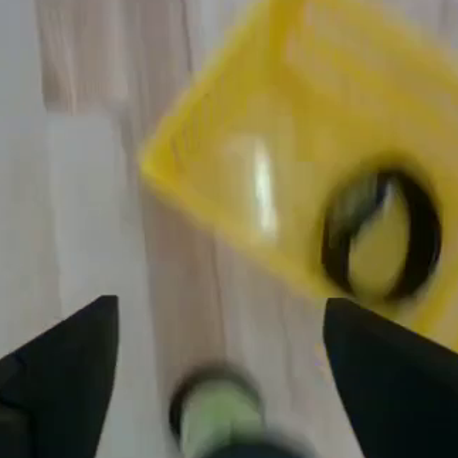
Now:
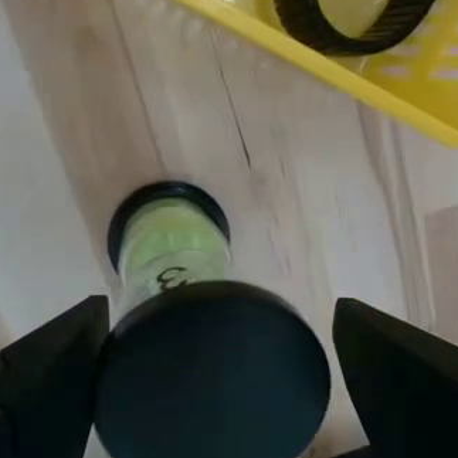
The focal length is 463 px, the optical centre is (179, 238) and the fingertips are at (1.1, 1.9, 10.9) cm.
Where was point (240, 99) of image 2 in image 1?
[291, 328]
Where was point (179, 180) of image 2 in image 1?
[235, 372]
